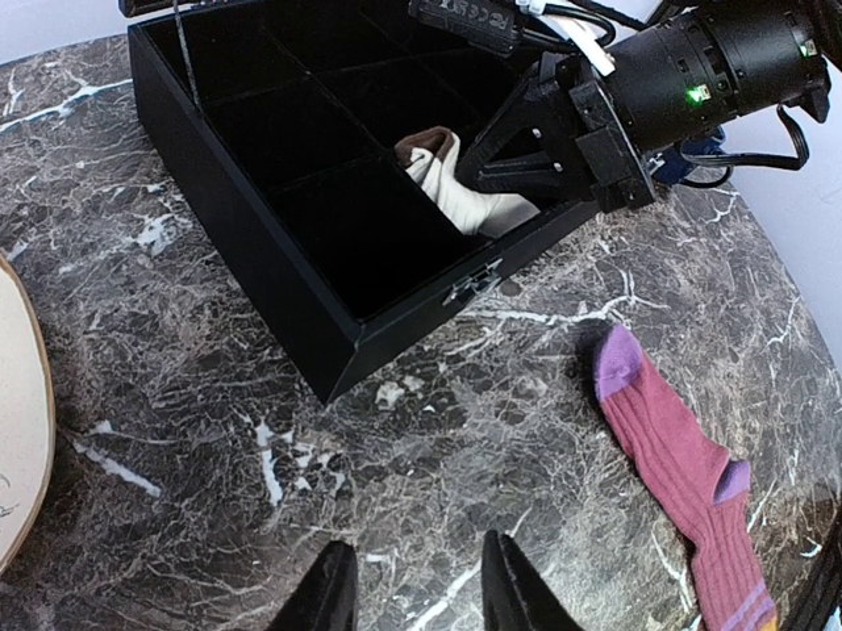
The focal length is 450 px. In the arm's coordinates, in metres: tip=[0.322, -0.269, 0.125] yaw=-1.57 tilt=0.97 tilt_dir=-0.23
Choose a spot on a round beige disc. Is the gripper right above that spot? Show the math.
Round beige disc: at (28, 413)
Spot straight below the gripper: (336, 550)
Error right in the image ≈ -0.147 m
Error up in the image ≈ 0.038 m
Image right, in the arm's axes = (cos(yaw), sin(yaw)) = (cos(-1.57), sin(-1.57)) = (0.001, -1.000)
Image up, in the arm's axes = (-sin(yaw), cos(yaw)) = (1.000, 0.001)
Move = error right * image right + error up * image up = -0.147 * (0.001, -1.000) + 0.038 * (1.000, 0.001) = (0.038, 0.147) m
New position = tip + move = (0.322, -0.269) + (0.038, 0.147) = (0.360, -0.122) m
Length of the move = sqrt(0.038^2 + 0.147^2) = 0.152 m
Lined up (within 0.02 m)? 0.152 >= 0.02, so no
